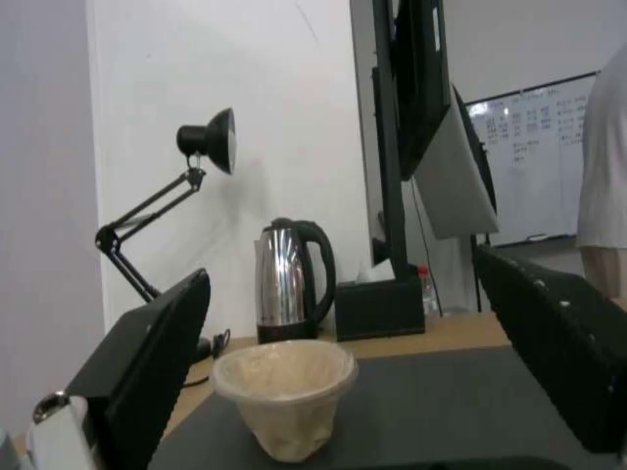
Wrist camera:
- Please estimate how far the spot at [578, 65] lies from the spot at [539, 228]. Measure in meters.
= 0.98
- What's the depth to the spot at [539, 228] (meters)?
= 2.43
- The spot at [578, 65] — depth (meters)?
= 2.42
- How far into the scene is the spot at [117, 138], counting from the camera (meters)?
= 1.02
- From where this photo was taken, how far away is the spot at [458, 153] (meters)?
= 1.68
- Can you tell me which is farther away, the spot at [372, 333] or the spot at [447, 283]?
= spot at [447, 283]
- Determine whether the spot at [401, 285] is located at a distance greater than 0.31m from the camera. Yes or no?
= yes
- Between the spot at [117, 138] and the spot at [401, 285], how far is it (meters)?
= 0.95
